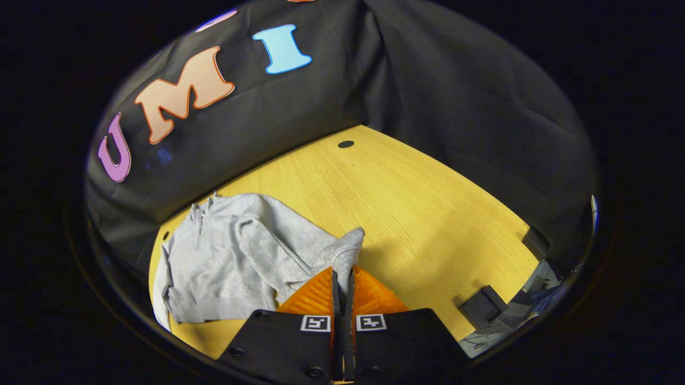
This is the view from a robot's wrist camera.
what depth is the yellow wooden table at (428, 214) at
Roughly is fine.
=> 30 cm
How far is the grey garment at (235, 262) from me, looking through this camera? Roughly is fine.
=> 27 cm
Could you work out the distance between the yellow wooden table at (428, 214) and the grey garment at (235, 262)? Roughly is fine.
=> 39 cm
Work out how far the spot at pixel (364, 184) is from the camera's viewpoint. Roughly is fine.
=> 41 cm
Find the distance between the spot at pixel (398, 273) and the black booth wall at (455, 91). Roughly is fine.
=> 73 cm
